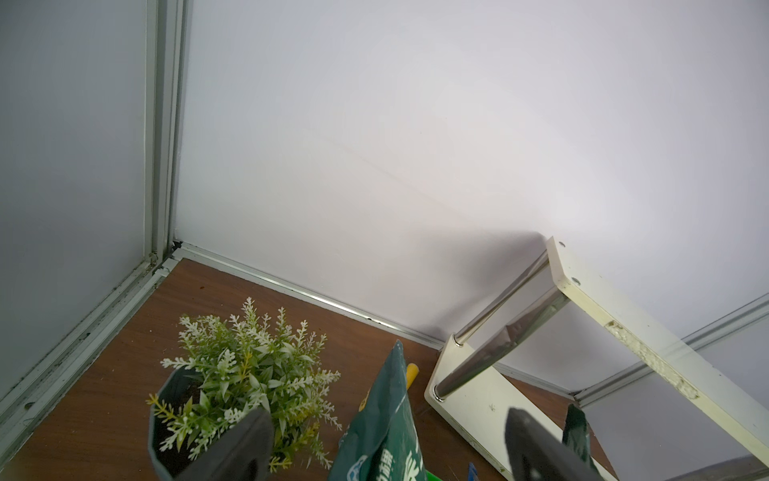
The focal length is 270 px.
Please say if the small potted plant located at (246, 366) is on the left or right of the tool.
(1) left
(2) right
(1)
Can you tell how far the small potted plant located at (246, 366) is from the camera?
(1) 104.4 cm
(2) 22.3 cm
(3) 48.2 cm
(2)
